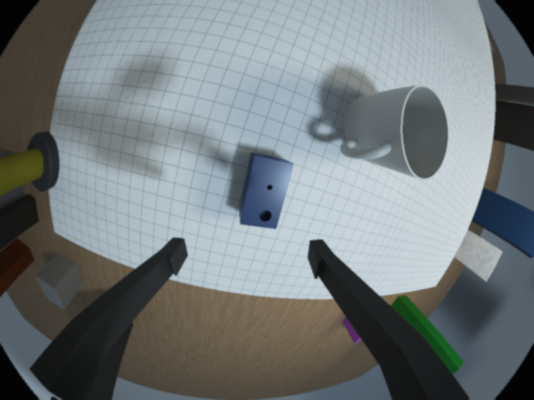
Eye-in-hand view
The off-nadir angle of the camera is 22°.
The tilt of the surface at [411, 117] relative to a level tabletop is 89°.
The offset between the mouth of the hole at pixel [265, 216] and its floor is 0.01 m.
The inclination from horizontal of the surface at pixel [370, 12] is 0°.
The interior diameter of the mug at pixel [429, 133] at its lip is 0.09 m.
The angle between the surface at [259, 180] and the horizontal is 0°.
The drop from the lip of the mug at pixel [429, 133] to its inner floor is 0.09 m.
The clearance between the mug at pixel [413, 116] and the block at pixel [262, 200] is 0.05 m.
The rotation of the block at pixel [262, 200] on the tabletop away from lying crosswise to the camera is 77°.
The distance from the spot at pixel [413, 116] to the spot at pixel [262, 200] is 0.21 m.
